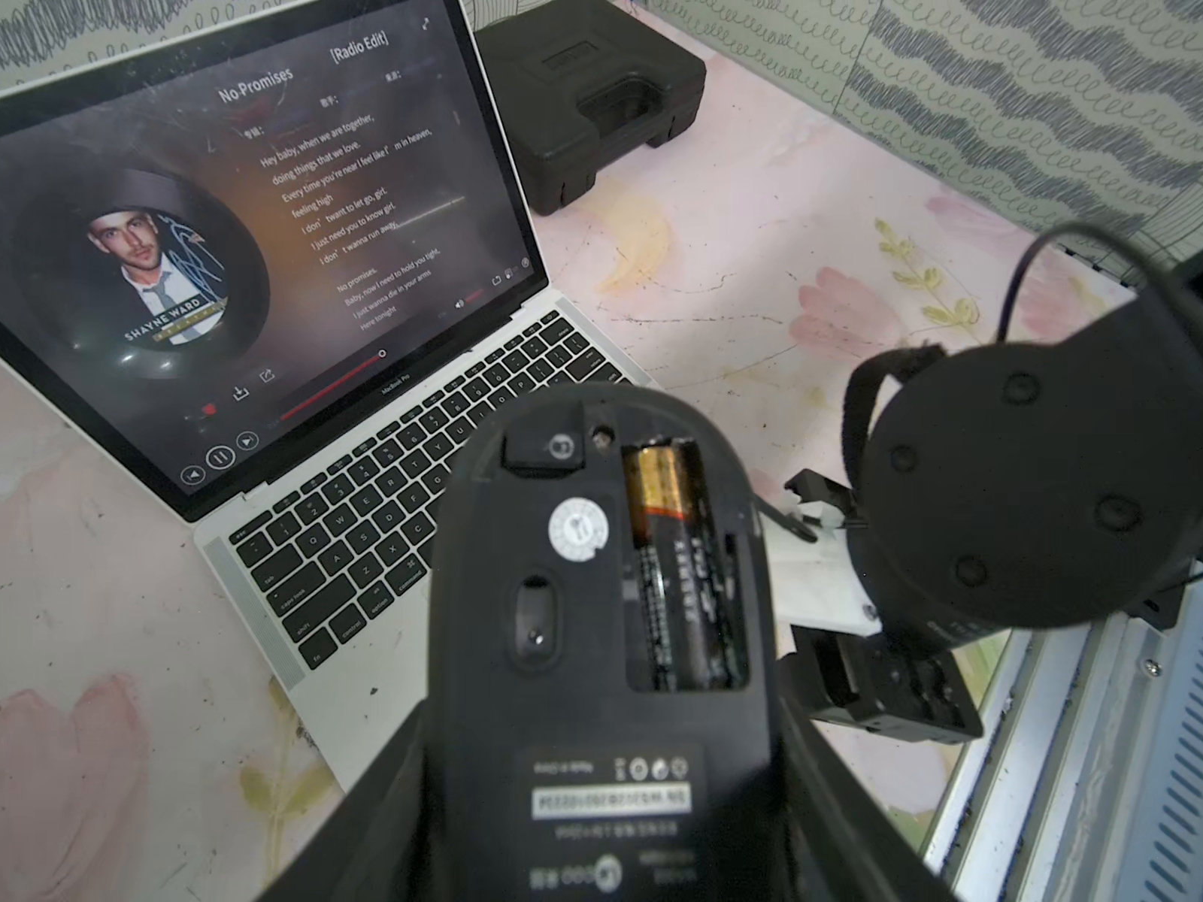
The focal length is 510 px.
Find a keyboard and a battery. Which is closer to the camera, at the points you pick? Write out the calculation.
Keyboard: pixel (332, 552), depth ≈ 32.0 cm
Battery: pixel (683, 612), depth ≈ 8.3 cm
Compare the depths: 8.3 < 32.0
Answer: battery
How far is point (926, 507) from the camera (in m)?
0.124
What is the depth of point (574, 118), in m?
0.454
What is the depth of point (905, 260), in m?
0.503
